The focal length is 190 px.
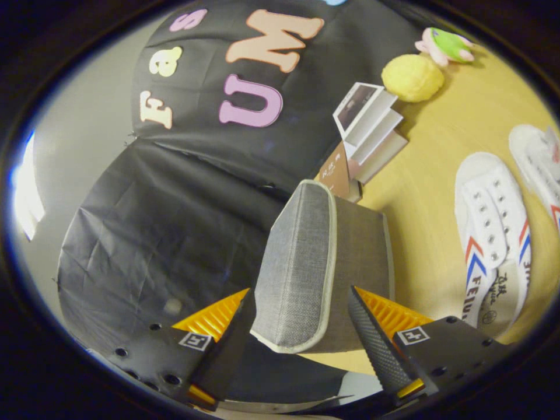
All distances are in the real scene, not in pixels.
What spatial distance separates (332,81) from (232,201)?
0.866 meters

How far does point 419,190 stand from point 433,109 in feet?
0.750

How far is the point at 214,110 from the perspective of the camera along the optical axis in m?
0.845

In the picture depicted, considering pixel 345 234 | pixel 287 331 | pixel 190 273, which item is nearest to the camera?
pixel 287 331

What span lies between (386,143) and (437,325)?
16.30 inches

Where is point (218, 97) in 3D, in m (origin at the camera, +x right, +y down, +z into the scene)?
(-0.328, -0.647, 0.767)

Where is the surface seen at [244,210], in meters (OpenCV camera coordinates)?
(-0.203, 0.005, 1.066)

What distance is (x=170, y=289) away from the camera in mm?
749

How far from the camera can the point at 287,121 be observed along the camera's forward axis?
824 millimetres

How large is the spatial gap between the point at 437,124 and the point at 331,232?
13.27 inches

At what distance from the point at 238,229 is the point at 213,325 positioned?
0.937 meters

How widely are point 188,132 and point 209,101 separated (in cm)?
30.5

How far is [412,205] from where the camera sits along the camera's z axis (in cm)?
28.4

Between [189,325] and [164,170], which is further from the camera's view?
[164,170]

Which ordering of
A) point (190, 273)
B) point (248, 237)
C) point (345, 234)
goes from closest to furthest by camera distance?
point (345, 234)
point (190, 273)
point (248, 237)

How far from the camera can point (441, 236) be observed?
0.207m

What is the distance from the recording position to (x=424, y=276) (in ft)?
0.686

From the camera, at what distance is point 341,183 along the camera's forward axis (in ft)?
1.607

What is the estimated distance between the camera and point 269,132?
90.2cm

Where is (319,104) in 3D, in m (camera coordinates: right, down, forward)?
(0.154, -0.532, 0.702)

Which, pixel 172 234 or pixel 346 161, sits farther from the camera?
pixel 172 234

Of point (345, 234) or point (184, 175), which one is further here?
point (184, 175)

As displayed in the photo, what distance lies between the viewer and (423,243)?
9.30 inches
